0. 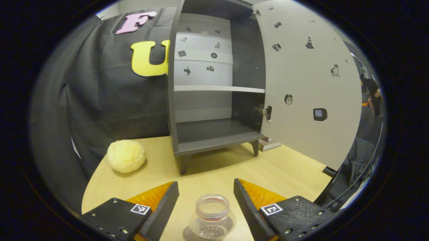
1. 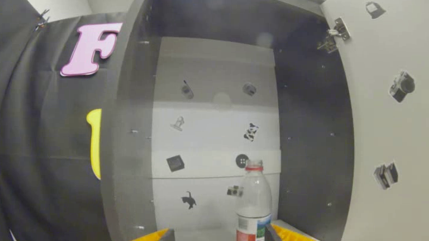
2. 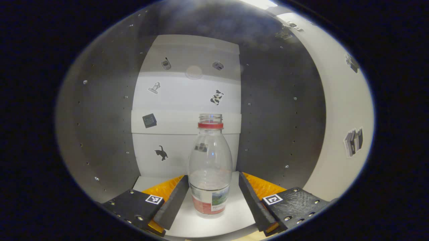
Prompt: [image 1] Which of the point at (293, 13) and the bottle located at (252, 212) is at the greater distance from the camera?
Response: point at (293, 13)

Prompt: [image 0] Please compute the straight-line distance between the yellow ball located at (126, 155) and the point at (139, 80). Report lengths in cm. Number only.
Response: 50.8

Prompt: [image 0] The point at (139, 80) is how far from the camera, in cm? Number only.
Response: 57.1

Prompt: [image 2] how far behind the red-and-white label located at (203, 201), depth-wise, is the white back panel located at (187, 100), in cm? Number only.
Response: 19.3

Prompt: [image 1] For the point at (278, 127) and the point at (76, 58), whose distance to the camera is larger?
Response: point at (76, 58)

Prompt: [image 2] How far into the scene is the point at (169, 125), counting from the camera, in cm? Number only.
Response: 29.2

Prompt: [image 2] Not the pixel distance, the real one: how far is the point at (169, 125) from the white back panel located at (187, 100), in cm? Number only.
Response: 9.8

